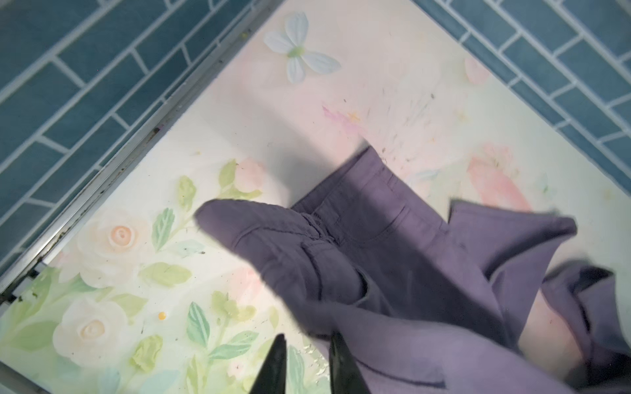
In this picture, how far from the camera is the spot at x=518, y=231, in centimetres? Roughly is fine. 36 cm
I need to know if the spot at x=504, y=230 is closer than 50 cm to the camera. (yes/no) Yes
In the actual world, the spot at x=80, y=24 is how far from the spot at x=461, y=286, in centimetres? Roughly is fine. 52 cm
